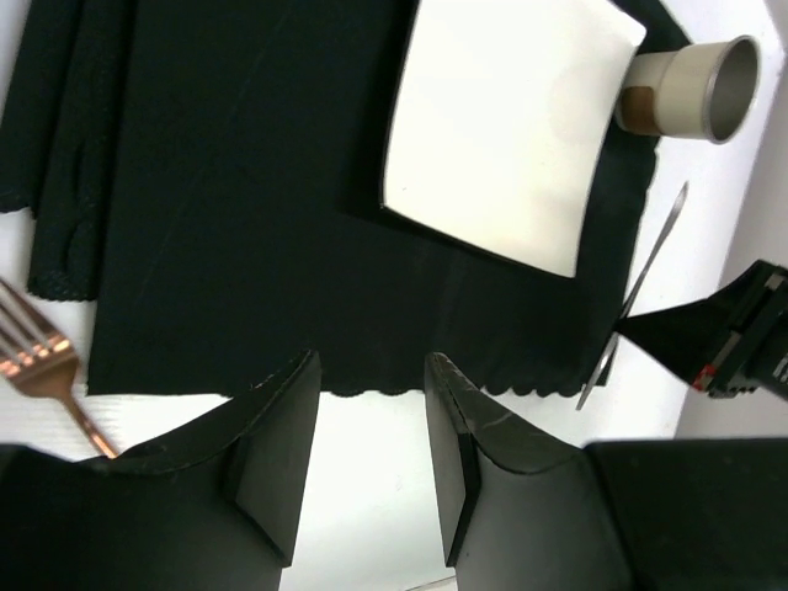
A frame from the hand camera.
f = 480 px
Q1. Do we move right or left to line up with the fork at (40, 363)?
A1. Looks like left.

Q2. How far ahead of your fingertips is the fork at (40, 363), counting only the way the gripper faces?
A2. About 2.9 cm, forward only.

